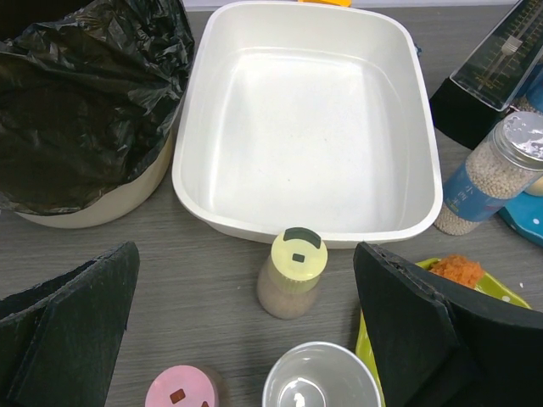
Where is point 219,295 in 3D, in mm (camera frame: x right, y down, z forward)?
(-55, 97, 384)

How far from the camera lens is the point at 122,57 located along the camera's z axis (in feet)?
0.78

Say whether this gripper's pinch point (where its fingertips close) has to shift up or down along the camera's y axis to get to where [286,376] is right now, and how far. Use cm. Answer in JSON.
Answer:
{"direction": "down", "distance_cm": 13.5}

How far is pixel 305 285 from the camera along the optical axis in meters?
0.30

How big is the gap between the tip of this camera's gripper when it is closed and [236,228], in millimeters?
192

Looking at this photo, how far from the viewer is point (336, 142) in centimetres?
49.5

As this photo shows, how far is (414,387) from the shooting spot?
0.323 ft

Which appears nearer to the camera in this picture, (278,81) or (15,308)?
(15,308)

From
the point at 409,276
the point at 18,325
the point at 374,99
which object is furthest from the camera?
the point at 374,99

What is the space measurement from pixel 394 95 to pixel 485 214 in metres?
0.20

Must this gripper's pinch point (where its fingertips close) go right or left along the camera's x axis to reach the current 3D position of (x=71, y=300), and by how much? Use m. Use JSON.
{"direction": "left", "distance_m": 0.042}

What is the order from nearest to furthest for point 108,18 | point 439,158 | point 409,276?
1. point 409,276
2. point 108,18
3. point 439,158

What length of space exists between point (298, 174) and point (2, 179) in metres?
0.31

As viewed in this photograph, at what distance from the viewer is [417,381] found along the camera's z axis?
0.10 meters

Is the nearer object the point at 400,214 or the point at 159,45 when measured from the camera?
the point at 159,45

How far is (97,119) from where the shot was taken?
0.27 m

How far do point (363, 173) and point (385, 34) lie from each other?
0.680 ft

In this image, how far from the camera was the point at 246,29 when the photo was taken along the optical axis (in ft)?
1.73

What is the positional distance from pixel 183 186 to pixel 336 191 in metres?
0.19

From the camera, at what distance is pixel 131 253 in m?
0.14

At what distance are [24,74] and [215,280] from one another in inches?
10.13

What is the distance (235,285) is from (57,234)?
0.21 meters

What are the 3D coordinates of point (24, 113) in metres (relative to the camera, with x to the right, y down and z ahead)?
(-0.158, -0.058, 0.227)

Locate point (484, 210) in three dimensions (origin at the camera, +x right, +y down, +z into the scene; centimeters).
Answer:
(22.0, 0.7, 38.5)

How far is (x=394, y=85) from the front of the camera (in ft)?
1.67

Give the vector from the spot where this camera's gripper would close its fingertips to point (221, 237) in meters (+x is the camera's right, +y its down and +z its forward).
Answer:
(-0.049, 0.020, 0.267)
